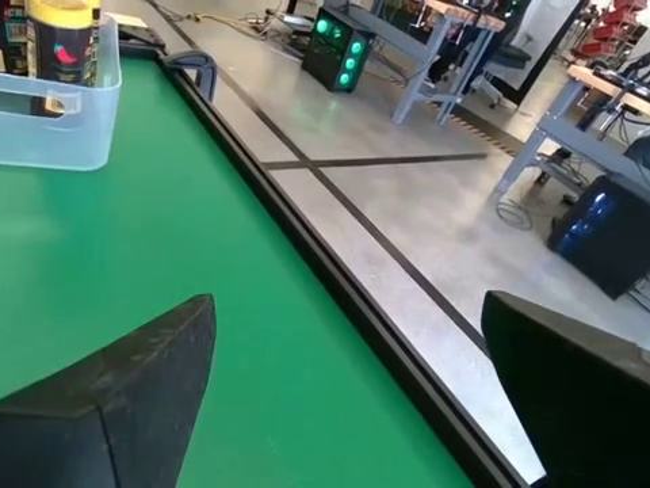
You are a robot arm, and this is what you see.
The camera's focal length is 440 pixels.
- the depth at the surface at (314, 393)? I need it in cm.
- approx. 29.1 cm
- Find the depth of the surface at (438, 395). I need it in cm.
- approx. 30.7 cm
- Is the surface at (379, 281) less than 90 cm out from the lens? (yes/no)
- no
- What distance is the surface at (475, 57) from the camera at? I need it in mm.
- approx. 3241 mm
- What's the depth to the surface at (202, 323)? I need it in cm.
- approx. 9.5 cm
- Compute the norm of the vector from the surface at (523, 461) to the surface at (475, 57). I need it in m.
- approx. 2.814 m
